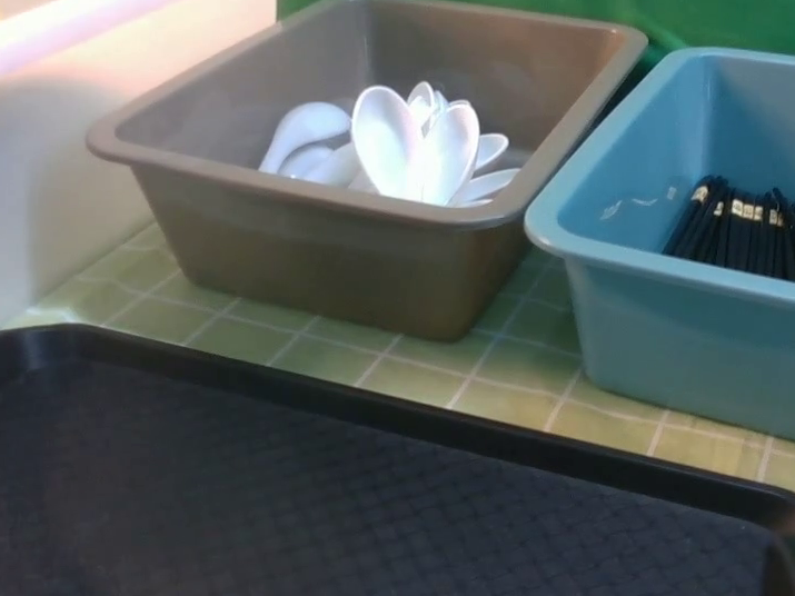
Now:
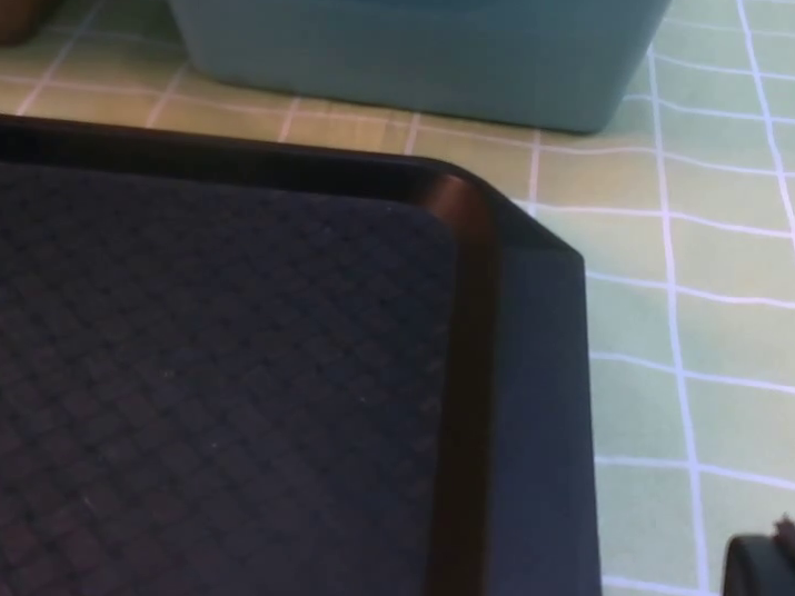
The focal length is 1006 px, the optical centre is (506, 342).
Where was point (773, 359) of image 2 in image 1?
out of view
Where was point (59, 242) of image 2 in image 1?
[479, 521]
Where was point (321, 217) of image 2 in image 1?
[685, 527]
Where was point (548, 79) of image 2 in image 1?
out of view
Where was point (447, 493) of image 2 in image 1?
out of view
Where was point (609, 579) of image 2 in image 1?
out of view
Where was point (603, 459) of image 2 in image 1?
out of view
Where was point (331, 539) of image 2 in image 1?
out of view
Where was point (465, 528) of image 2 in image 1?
out of view
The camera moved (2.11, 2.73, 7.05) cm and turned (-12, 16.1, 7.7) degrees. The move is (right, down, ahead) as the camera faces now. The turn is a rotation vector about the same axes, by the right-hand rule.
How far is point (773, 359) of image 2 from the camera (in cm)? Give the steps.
In image 1: out of view, so can't triangulate
Estimated depth ≈ 31.1 cm
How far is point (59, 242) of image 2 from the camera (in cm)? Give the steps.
In image 1: (479, 521)
Lens distortion: small
With the camera's turn undone = (479, 521) rotated by (12, -16.1, -7.7) degrees = (200, 333)
Shift in x = 200 - 59 = 141 px
Pixels from centre = 200 - 506 = -306 px
Depth = (focal length · move right - pixels from centre · move ahead) / shift = (1006 · 2.11 - (-306) · 7.05) / 141 = (2122.66 - (-2157.3)) / 141 = 4279.96 / 141 = 30.4 cm
